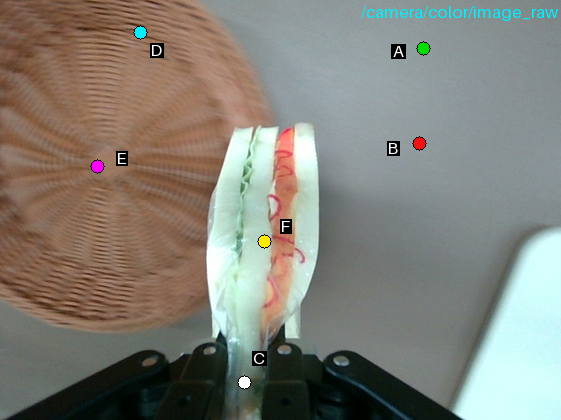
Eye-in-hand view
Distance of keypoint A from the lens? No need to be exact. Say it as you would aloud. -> twenty-eight centimetres
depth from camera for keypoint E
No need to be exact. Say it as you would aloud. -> thirty centimetres
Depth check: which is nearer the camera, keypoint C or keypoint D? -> keypoint C
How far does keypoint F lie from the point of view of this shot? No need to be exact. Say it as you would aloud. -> thirteen centimetres
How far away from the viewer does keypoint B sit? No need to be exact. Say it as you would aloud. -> thirty centimetres
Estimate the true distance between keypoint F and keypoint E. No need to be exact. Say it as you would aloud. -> twenty-three centimetres
